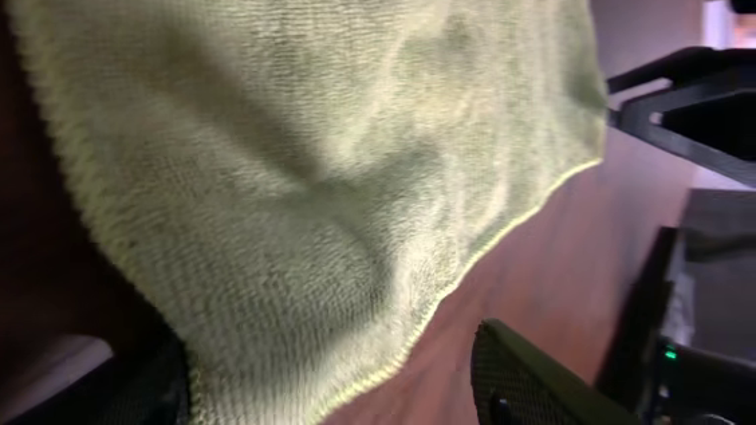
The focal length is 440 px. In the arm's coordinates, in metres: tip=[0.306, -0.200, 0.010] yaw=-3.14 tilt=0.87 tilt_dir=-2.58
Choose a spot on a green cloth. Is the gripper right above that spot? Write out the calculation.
Green cloth: pixel (322, 101)
Spot straight below the gripper: (315, 334)
Offset right in the picture ≈ 0.011 m
Offset up in the picture ≈ 0.054 m
Picture right, in the arm's axes = (cos(yaw), sin(yaw)) = (cos(-3.14), sin(-3.14)) = (-1.000, -0.002)
Picture up, in the arm's axes = (-sin(yaw), cos(yaw)) = (0.002, -1.000)
Move = offset right × picture right + offset up × picture up = 0.011 × (-1.000, -0.002) + 0.054 × (0.002, -1.000) = (-0.011, -0.054) m
Goal = tip + move = (0.306, -0.200) + (-0.011, -0.054) = (0.295, -0.254) m
Length of the move = √((-0.011)² + (-0.054)²) = 0.055 m
Lined up (within 0.02 m)? 0.055 ≥ 0.02, so no
